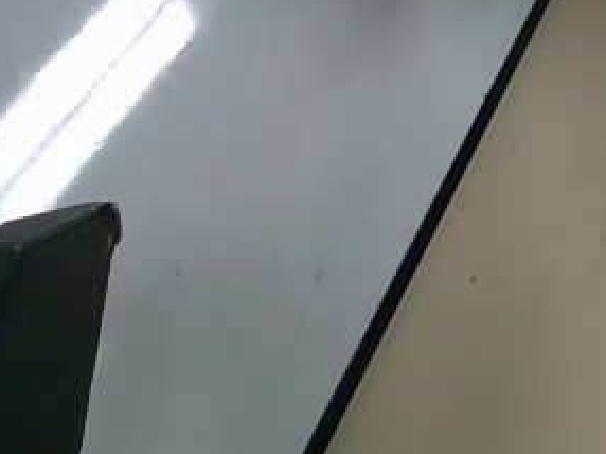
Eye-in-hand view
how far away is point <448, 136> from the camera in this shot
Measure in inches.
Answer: Approximately 8.9 inches.
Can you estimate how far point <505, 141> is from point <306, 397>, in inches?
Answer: Approximately 4.0 inches.
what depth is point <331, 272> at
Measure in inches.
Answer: Approximately 7.8 inches.
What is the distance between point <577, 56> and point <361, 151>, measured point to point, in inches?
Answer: Approximately 3.5 inches.
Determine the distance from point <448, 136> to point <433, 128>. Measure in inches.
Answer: Approximately 0.2 inches.
